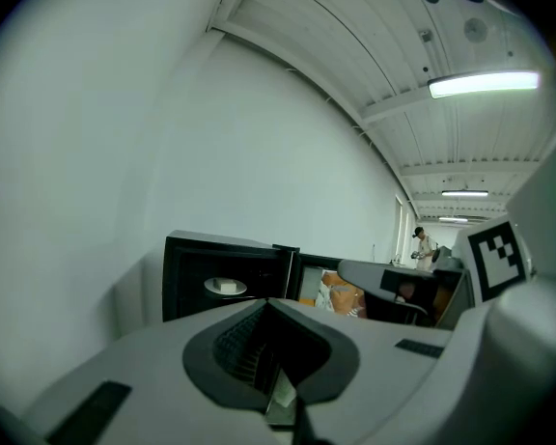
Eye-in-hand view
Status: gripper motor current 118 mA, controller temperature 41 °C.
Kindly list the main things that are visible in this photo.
Visible are a dark gripper, a light surface, an open-fronted dark compartment, an orange and white item, a black-and-white square marker, a person, a wall and ceiling lights.
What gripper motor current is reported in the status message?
118 mA
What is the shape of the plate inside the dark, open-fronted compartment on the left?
The plate appears round, seen as an oval from this angle.
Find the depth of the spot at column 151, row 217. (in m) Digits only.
0.592
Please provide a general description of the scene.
The view shows a pale indoor space with a plain wall and a ribbed ceiling fitted with bright strip lights. A dark gripper is in the foreground over a light-coloured surface, with a dark, open-fronted compartment beyond it. A person wearing a dark cap stands in the background on the right.
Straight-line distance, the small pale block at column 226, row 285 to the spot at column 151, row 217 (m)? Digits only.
0.551
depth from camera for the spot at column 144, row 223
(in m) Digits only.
0.571
